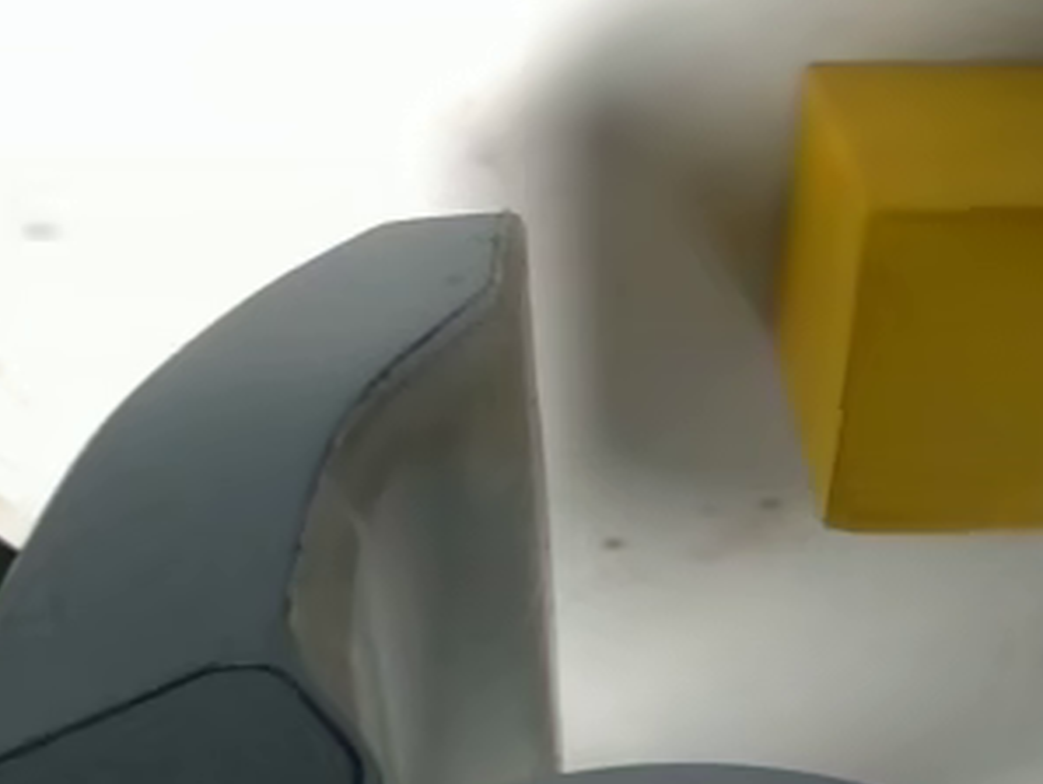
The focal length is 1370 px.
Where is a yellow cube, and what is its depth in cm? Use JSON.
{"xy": [1009, 302], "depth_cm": 13.5}
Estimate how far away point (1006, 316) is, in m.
0.136
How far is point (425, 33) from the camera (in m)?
0.162
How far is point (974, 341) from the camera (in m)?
0.137
